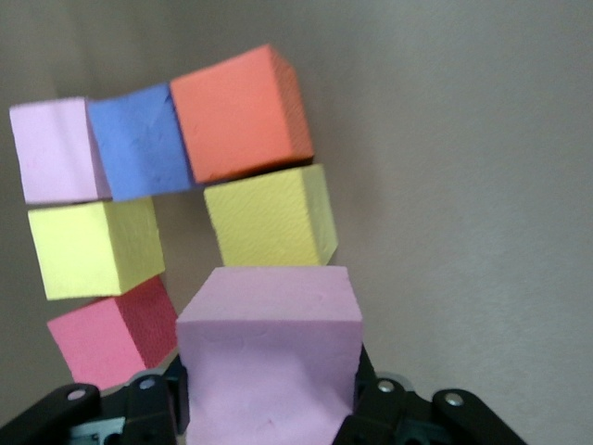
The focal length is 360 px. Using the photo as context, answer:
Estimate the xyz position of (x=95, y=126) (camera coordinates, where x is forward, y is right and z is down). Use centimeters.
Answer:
(22.5, -12.8, -6.3)

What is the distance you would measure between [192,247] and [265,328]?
0.603 ft

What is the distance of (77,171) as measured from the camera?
231 millimetres

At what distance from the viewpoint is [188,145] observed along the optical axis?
8.23 inches

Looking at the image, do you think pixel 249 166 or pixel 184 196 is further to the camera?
pixel 184 196

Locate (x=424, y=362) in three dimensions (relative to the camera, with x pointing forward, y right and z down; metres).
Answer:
(0.258, 0.091, 0.098)

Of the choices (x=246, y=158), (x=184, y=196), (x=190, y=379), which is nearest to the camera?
(x=190, y=379)

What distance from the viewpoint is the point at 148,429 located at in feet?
0.283

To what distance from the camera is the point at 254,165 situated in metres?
0.201

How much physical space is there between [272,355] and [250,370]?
10 mm

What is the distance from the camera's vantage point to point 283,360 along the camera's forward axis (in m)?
0.125

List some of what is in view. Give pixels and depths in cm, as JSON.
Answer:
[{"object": "orange block", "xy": [239, 112], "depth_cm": 19.7}, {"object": "pink block", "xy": [270, 357], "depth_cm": 12.5}, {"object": "yellow block", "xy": [271, 214], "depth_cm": 20.1}, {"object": "red block", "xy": [110, 336], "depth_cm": 25.0}, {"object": "blue-purple block", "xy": [141, 141], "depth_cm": 21.8}]

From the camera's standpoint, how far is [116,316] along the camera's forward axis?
0.247 meters

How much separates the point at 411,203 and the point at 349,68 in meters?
0.098

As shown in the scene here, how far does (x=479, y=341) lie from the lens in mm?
246

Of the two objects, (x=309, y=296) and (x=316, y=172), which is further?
(x=316, y=172)

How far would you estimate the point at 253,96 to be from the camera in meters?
0.193

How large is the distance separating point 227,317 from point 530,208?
0.656ft
